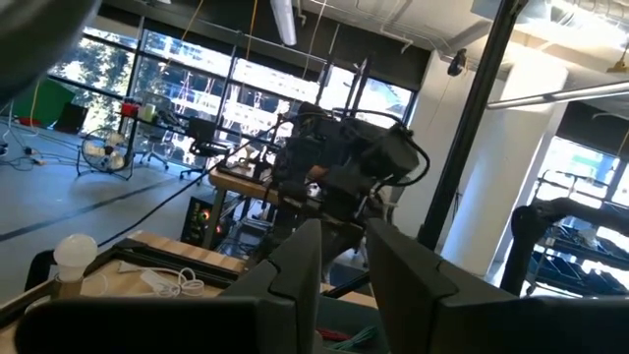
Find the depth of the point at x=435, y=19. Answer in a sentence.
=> In camera coordinates, the point at x=435, y=19 has a depth of 3.80 metres.
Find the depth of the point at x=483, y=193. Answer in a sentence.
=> In camera coordinates, the point at x=483, y=193 has a depth of 4.38 metres.
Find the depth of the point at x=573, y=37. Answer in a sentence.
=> In camera coordinates, the point at x=573, y=37 has a depth of 3.06 metres.
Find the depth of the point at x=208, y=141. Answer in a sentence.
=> In camera coordinates, the point at x=208, y=141 has a depth of 4.35 metres.
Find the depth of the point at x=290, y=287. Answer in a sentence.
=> In camera coordinates, the point at x=290, y=287 has a depth of 0.06 metres.
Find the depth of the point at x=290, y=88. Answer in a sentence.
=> In camera coordinates, the point at x=290, y=88 has a depth of 4.71 metres.
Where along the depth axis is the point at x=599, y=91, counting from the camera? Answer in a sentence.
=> The distance from the camera to the point at x=599, y=91 is 2.90 metres.
